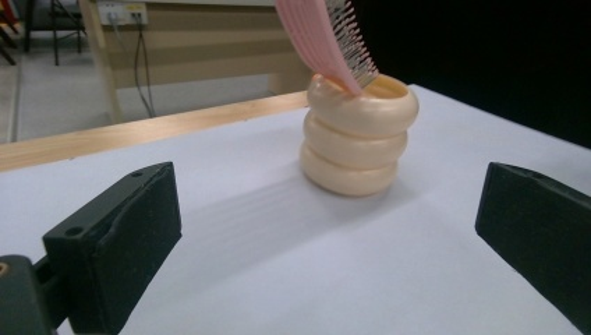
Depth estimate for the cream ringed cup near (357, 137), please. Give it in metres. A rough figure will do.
~0.26 m
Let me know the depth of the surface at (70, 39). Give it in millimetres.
~2982 mm
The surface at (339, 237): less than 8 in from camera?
No
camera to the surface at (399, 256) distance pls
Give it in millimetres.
~242 mm
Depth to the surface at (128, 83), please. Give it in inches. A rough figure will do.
~54 in
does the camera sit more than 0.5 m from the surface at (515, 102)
Yes
